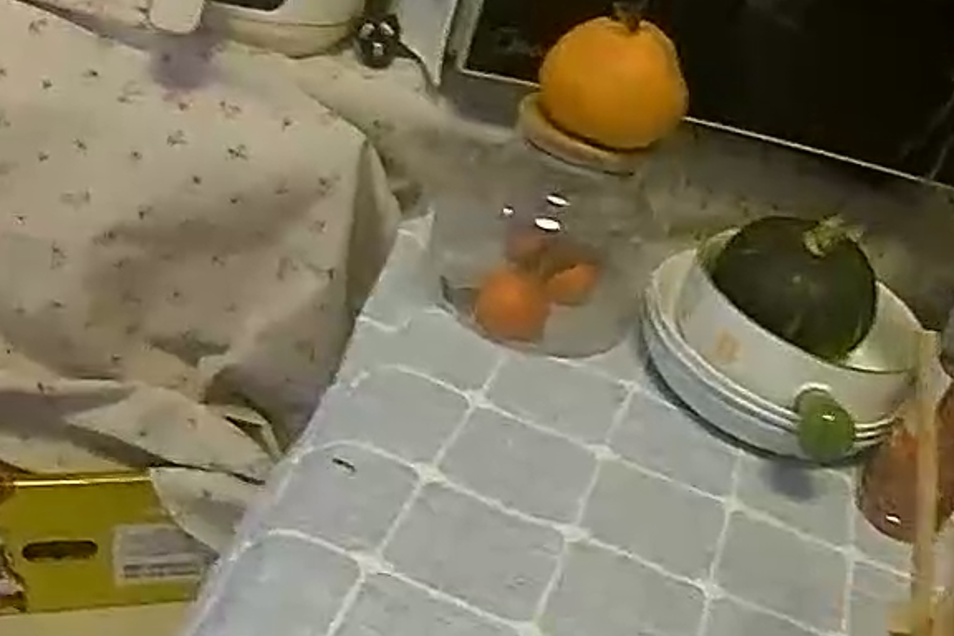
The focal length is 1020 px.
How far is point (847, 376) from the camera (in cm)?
54.9
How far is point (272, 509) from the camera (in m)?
0.439
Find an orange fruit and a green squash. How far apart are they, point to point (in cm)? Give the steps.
Orange fruit: pixel (512, 307), depth ≈ 58.7 cm
Green squash: pixel (797, 277), depth ≈ 57.5 cm
Offset across the image ≈ 16.4 cm
Depth offset = 58.7 - 57.5 = 1.2 cm
Distance = sqrt(offset across the image^2 + depth offset^2) = sqrt(16.4^2 + 1.2^2) = 16.4 cm
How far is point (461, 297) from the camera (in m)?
0.601
